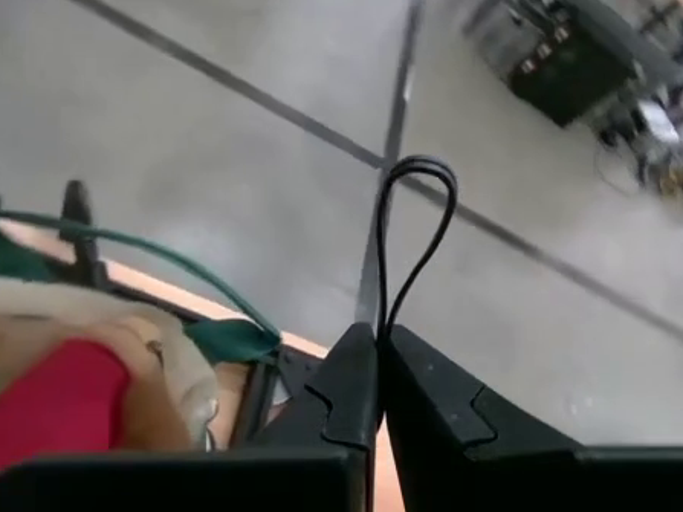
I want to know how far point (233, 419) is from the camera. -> 38.3 centimetres.
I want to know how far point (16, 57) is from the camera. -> 138.4 centimetres.
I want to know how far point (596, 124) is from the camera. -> 341.0 centimetres.
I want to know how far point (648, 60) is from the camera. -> 291.2 centimetres.
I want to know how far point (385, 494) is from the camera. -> 41.3 centimetres.
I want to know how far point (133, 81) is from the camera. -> 155.5 centimetres.
